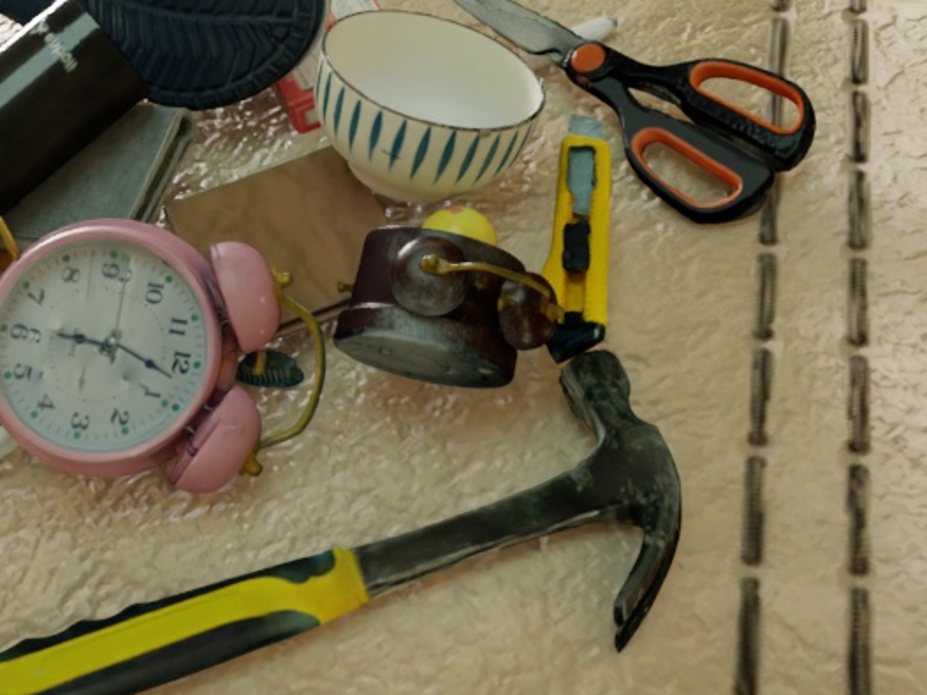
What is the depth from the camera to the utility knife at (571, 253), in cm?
77.3
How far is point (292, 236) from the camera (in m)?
0.80
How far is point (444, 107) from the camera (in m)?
0.79
